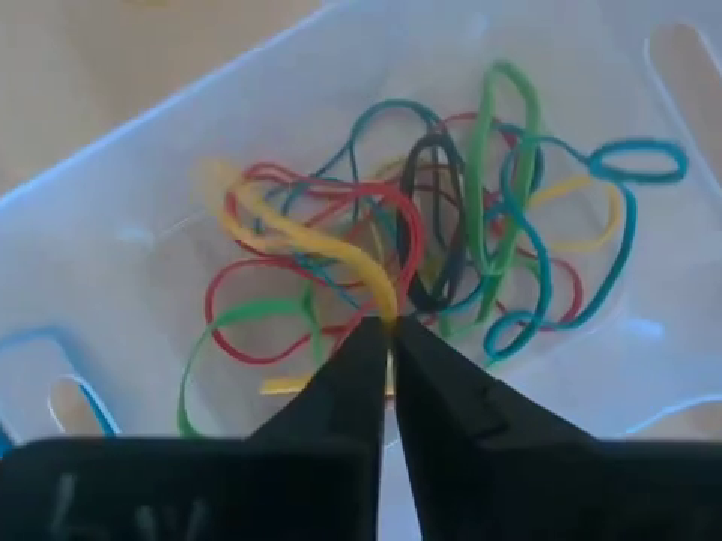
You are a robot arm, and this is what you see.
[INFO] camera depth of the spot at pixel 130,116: 19 cm
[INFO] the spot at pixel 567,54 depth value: 20 cm
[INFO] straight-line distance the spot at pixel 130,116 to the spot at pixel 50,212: 5 cm
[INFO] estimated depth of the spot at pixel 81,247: 19 cm
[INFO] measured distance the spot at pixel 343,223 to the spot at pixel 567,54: 11 cm
